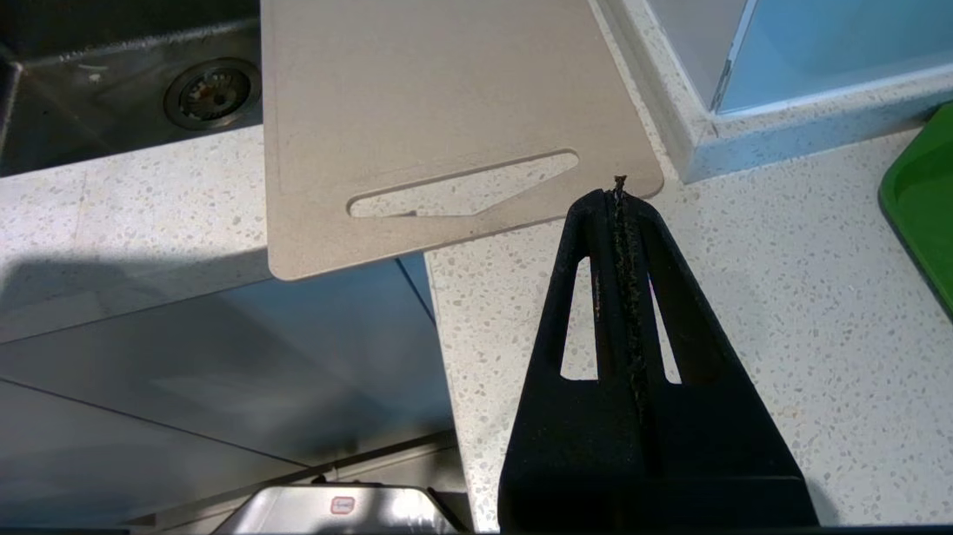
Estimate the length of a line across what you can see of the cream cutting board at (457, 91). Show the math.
Real size: about 25.4 cm
Endpoints: (264, 98), (624, 86)
Apparent size = sqrt((624 - 264)^2 + (98 - 86)^2) = 360 px
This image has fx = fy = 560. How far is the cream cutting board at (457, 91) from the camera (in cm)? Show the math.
Distance = focal length * real size / apparent size = 560 * 25.4 / 360 = 39.5 cm
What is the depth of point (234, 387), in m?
0.505
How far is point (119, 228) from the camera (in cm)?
35.5
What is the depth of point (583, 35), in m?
0.406
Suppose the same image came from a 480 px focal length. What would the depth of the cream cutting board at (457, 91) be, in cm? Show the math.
Distance = focal length * real size / apparent size = 480 * 25.4 / 360 = 33.9 cm
